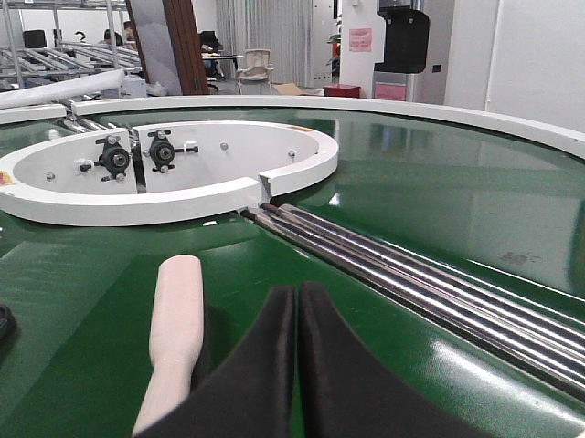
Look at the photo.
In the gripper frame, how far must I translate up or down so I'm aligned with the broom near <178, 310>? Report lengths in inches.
You'd move 4.8 in down.
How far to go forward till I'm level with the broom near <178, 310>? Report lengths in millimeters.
That'd be 183 mm.
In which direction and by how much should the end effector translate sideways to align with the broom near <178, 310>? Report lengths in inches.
About 3.2 in to the left, I think.
